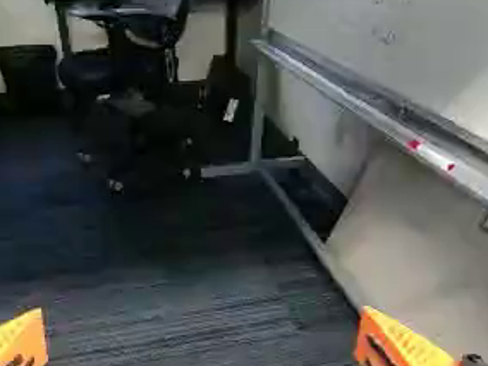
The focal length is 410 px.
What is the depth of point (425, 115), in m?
0.867
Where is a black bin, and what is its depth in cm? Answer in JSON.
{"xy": [28, 67], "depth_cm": 262.6}
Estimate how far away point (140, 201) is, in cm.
190.7
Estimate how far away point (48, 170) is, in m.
2.150
